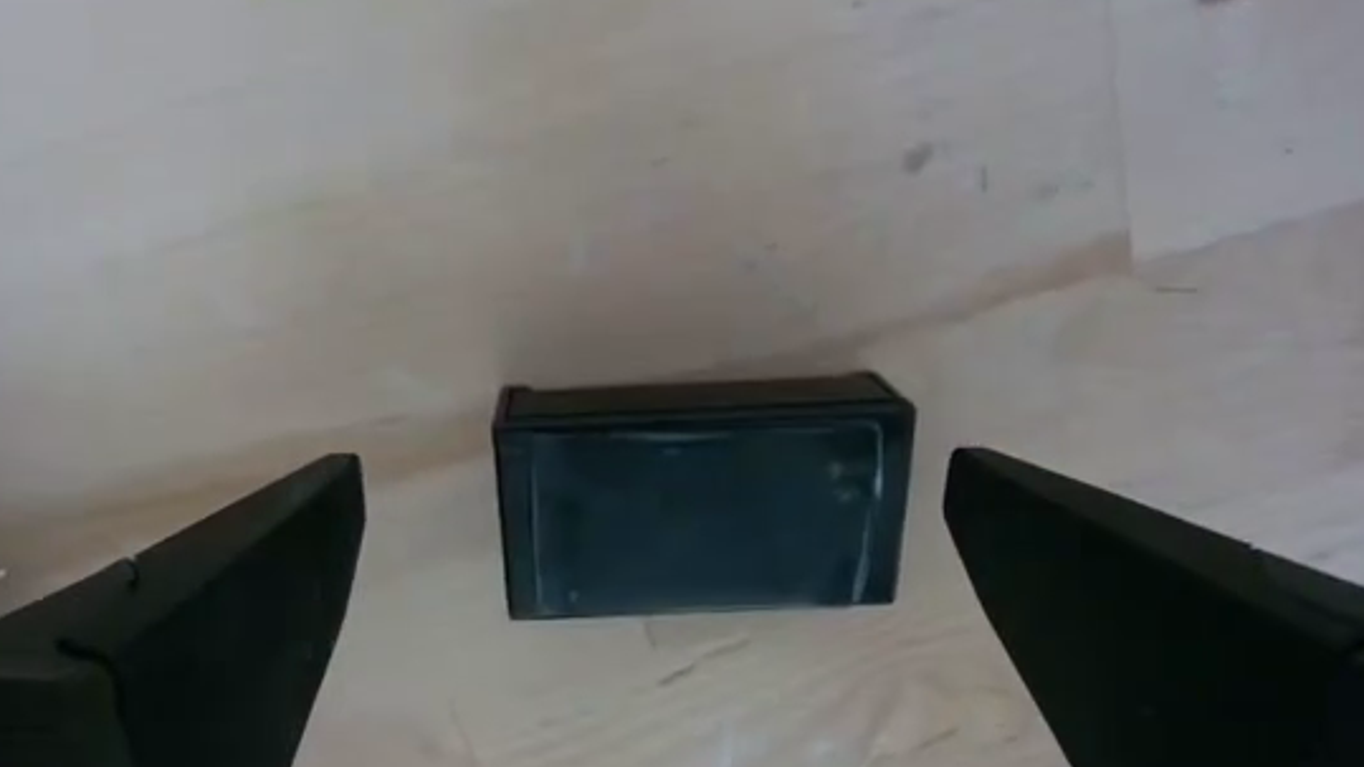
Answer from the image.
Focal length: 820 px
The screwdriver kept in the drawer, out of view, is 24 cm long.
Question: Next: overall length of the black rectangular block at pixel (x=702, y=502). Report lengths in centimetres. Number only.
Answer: 6.2

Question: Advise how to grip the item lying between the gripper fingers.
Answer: Close gently on its two short ends.

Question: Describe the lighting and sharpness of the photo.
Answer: Dim, with a soft, slightly blurry image.

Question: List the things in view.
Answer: Black rectangular object, two dark gripper fingers, pale wood-like surface.

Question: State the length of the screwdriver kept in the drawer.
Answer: The screwdriver is 24 cm long.

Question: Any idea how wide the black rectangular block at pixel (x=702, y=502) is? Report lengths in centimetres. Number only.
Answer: 3.7

